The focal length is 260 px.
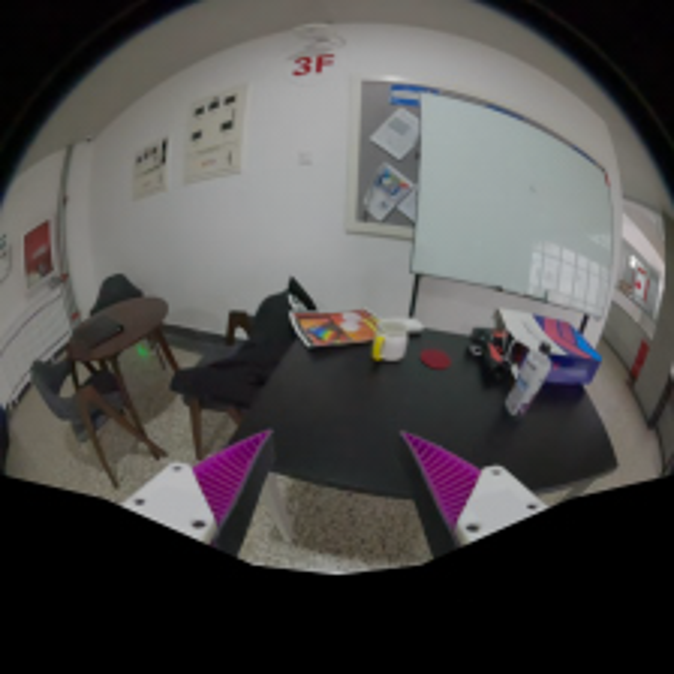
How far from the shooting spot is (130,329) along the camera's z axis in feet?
3.163

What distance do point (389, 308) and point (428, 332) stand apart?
0.793 m

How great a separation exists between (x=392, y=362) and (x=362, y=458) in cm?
31.8

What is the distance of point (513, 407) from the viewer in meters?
0.509

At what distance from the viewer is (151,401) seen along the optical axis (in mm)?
1525

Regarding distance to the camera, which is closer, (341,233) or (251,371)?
(251,371)

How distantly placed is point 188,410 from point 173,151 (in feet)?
6.559

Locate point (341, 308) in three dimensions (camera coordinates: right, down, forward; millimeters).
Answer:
(26, -181, 1710)

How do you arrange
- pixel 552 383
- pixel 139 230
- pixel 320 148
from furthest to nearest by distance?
pixel 139 230 → pixel 320 148 → pixel 552 383

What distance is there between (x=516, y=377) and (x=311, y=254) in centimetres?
133.3

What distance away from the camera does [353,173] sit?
127.9 cm

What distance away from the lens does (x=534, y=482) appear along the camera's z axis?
339 mm

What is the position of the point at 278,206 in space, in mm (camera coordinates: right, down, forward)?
(-368, -810, 1472)

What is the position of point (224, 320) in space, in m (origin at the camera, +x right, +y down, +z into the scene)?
(-0.910, -0.126, 1.980)

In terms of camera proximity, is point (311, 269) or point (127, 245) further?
point (127, 245)

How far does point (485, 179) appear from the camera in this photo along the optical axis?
833mm

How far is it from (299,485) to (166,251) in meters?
2.030

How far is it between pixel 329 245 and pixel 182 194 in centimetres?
125.8

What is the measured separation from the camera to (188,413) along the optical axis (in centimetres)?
149.0

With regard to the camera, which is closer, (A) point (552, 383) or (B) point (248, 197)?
(A) point (552, 383)

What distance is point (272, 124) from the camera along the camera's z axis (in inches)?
47.43

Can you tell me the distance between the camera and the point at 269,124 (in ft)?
3.956

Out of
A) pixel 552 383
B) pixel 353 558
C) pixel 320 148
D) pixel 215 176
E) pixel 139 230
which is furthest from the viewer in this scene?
pixel 139 230
